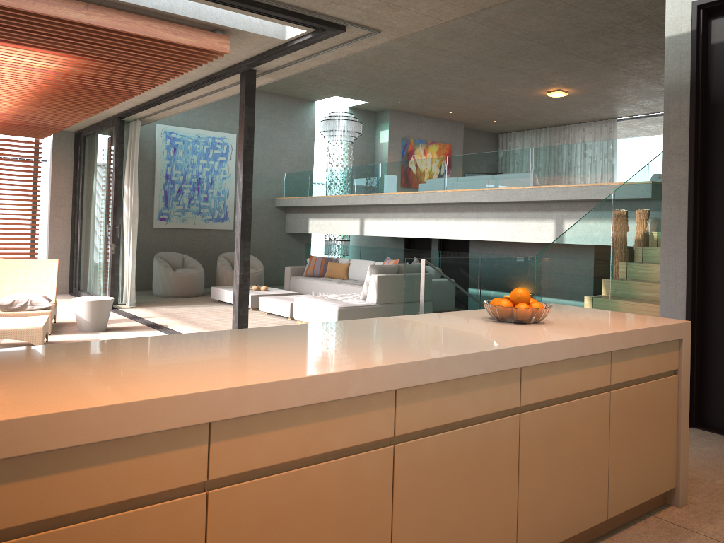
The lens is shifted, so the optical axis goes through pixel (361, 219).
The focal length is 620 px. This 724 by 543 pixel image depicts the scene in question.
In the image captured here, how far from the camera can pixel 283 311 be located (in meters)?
8.87

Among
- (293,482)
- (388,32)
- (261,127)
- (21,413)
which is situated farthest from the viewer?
(261,127)

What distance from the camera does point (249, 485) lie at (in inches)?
63.9

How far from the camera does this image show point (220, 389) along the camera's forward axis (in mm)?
1551

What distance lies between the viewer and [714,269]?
172 inches

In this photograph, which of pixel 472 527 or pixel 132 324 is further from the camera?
pixel 132 324

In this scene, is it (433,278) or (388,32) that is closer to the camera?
(388,32)

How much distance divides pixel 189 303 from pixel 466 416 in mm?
8883

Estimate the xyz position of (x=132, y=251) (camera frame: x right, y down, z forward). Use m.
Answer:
(-3.60, 0.51, 9.79)

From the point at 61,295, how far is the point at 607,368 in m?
10.6

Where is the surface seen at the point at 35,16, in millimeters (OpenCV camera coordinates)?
(-2331, -1446, 4463)

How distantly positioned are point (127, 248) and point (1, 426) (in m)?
9.21

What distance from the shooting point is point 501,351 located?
2.21 metres

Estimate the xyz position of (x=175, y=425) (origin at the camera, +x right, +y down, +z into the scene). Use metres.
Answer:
(-0.44, 0.49, 1.48)

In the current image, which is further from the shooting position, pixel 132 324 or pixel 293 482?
pixel 132 324

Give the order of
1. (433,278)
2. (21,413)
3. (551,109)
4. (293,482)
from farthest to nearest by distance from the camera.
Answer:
1. (551,109)
2. (433,278)
3. (293,482)
4. (21,413)

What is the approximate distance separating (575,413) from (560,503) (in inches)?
13.7

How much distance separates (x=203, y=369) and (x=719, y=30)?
4.32 metres

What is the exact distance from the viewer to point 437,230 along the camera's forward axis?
10.4m

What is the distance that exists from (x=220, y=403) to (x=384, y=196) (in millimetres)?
9518

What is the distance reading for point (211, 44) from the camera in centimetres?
517

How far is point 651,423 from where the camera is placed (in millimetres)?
2893

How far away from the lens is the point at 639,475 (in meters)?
2.83
